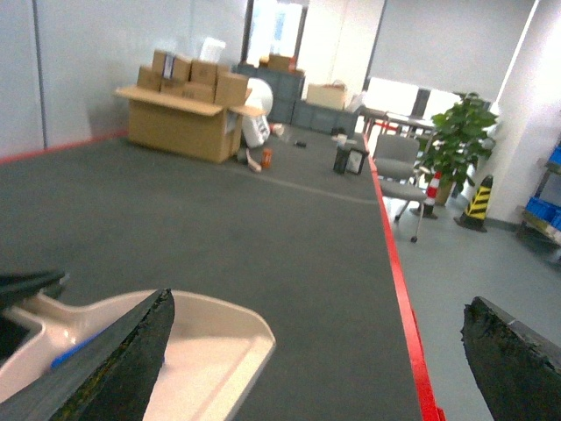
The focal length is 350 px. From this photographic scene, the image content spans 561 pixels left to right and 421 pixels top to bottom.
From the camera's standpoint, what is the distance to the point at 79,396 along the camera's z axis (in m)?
0.063

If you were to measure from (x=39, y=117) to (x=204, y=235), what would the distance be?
0.902 m

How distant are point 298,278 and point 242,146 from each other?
1.285m

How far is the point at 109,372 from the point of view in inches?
2.76

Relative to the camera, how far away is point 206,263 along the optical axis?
81.9cm

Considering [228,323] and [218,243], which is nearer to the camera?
[228,323]

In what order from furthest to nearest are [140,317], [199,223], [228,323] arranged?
[199,223] → [228,323] → [140,317]

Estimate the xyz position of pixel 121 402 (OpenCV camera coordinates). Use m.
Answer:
(-0.036, 0.040, 0.076)

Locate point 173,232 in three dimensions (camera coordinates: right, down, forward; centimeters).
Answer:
(-29.9, 4.0, 92.1)

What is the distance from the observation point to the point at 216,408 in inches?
10.77

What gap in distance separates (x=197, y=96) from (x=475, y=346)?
1.608 m

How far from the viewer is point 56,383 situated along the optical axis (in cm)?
6.6

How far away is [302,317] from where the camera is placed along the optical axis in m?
0.706

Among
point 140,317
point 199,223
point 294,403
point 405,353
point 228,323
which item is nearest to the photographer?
point 140,317

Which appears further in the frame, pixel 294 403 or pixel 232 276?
pixel 232 276

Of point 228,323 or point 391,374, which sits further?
point 391,374

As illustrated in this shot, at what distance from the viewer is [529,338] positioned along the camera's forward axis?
0.078 m

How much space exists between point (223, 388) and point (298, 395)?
10.84 inches

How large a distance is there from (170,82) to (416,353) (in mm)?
1463

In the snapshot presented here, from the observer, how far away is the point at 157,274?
74.1 cm

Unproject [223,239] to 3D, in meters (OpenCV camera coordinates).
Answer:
(-0.168, 0.060, 0.938)

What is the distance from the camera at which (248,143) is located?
6.514ft

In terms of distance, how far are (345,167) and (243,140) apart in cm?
64.5
